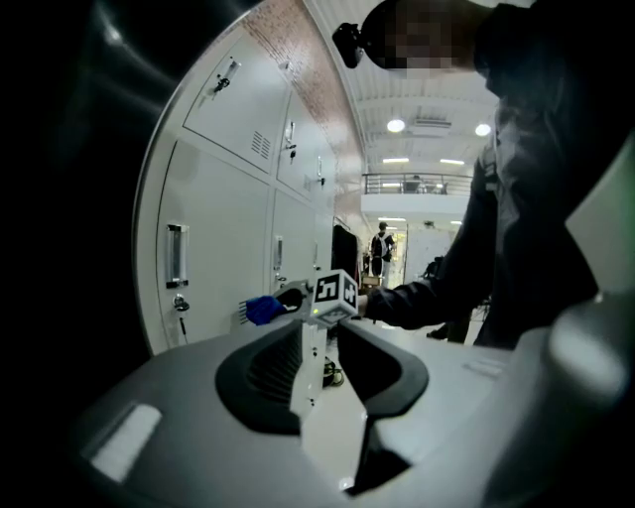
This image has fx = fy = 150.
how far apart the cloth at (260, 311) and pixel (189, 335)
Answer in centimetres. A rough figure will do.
16 cm

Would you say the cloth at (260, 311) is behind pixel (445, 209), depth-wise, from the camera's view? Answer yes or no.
no

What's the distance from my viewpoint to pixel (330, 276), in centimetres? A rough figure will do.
28 cm

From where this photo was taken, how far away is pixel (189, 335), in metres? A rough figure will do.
0.21 m

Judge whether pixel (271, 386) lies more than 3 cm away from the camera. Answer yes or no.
yes

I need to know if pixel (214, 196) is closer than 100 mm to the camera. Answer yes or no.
no

